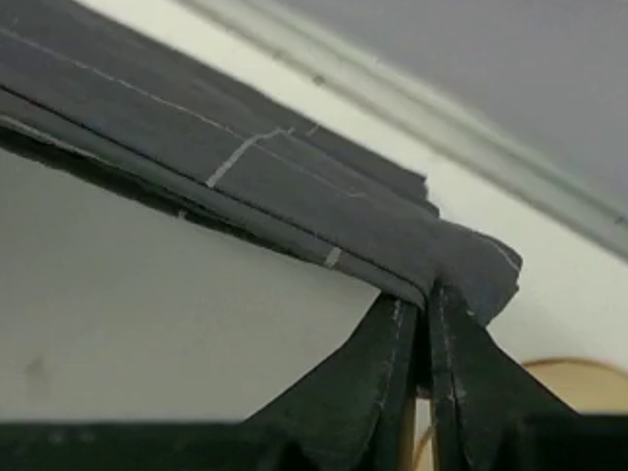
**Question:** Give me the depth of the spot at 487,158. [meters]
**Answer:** About 0.539 meters.

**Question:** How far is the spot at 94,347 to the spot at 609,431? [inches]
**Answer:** Close to 16.9 inches.

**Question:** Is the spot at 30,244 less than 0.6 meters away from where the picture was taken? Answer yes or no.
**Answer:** yes

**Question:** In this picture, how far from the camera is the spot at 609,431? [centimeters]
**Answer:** That's 3.3 centimeters.

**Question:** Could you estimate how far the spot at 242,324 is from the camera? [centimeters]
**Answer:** Roughly 45.8 centimeters from the viewpoint.

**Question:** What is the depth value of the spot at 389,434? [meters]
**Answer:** 0.079 meters from the camera.

